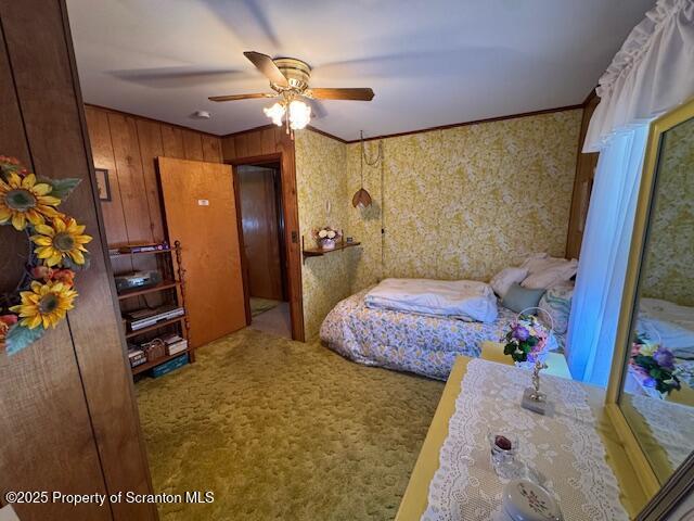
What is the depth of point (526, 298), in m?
2.33
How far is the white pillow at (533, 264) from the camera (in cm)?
264.8
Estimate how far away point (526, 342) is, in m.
1.18
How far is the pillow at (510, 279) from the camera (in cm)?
260.9
